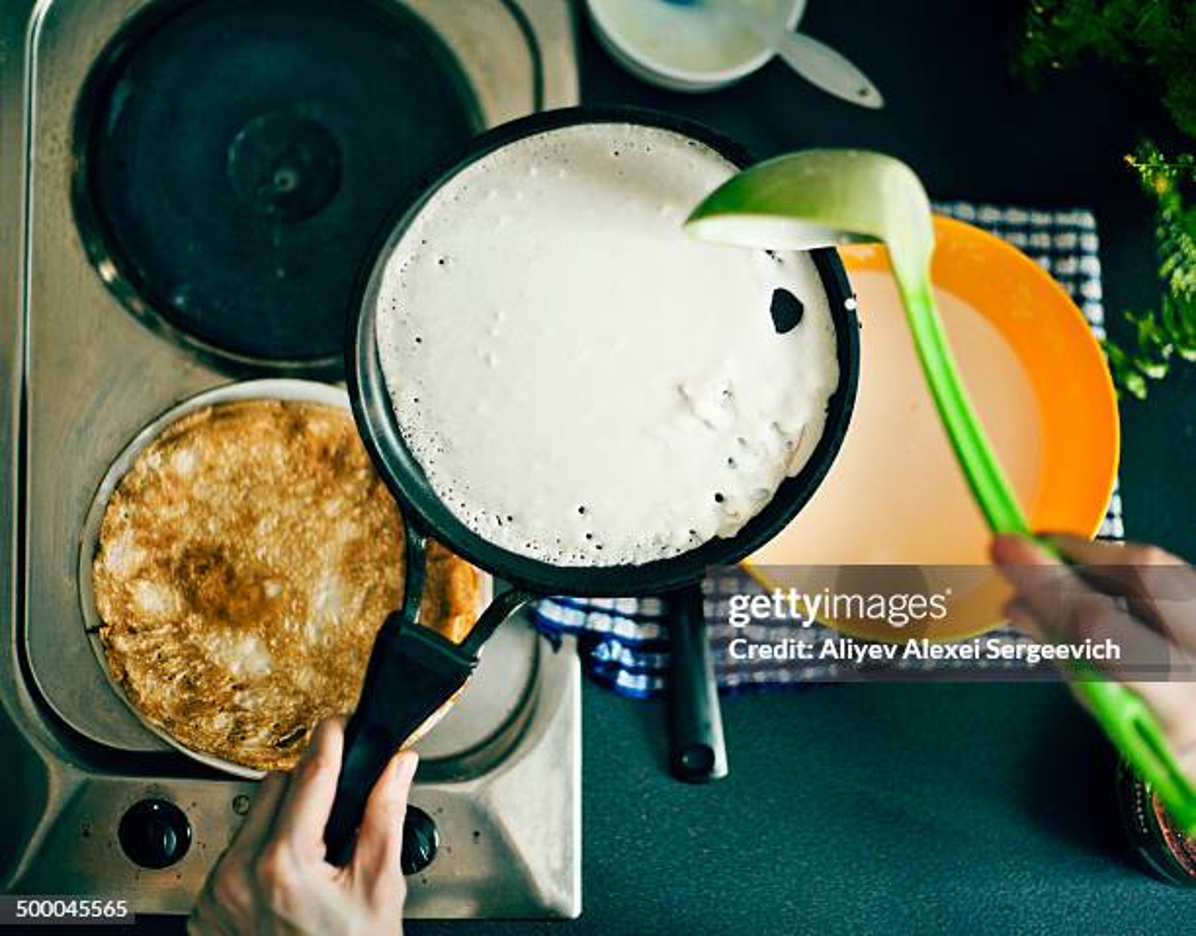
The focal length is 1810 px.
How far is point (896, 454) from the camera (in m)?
0.935
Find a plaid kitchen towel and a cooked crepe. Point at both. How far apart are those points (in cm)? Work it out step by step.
Plaid kitchen towel: pixel (638, 618), depth: about 94.5 cm
Cooked crepe: pixel (255, 577), depth: about 90.1 cm
Offset across the image: about 19.3 cm
Depth offset = 94.5 - 90.1 = 4.4 cm
Total distance = sqrt(offset across the image^2 + depth offset^2) = sqrt(19.3^2 + 4.4^2) = 19.8 cm
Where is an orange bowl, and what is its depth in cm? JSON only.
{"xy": [913, 448], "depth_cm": 93.4}
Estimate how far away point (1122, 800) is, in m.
0.974
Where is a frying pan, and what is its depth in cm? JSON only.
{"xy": [448, 665], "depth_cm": 74.9}
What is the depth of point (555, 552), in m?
0.755
